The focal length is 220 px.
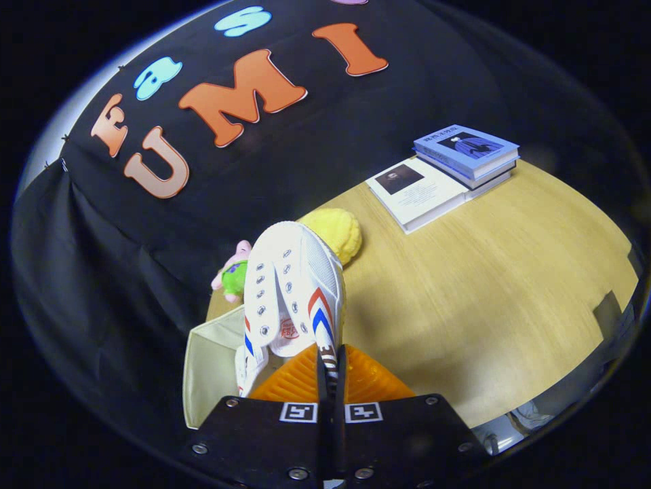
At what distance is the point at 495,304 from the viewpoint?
25.4cm

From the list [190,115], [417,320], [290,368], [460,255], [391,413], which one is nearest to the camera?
[391,413]

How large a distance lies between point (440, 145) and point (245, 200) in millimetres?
664

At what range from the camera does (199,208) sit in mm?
763

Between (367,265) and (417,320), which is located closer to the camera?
(417,320)

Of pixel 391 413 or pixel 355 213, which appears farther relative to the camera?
pixel 355 213

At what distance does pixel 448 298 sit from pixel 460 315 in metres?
0.039

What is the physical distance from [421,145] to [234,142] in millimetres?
567

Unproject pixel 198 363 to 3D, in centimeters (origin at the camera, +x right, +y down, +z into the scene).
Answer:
(-24.1, 25.1, 30.8)

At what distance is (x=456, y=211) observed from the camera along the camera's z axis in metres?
0.423

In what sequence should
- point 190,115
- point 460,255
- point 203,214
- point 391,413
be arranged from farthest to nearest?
point 203,214
point 190,115
point 460,255
point 391,413

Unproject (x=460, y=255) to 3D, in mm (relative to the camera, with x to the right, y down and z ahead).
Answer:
(242, 19, 350)

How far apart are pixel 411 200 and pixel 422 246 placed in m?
0.134

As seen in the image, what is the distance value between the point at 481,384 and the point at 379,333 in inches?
7.65

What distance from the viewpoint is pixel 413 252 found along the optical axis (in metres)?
0.409

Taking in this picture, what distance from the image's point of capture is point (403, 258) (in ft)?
1.347

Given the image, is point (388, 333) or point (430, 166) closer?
point (388, 333)

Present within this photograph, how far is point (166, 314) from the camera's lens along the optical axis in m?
0.821

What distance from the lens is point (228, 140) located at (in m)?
0.609

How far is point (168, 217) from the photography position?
76.9cm

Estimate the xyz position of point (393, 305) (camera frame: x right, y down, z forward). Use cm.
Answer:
(11.5, 11.7, 35.1)

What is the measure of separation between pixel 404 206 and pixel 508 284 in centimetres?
28.8

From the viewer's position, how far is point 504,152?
0.315 meters
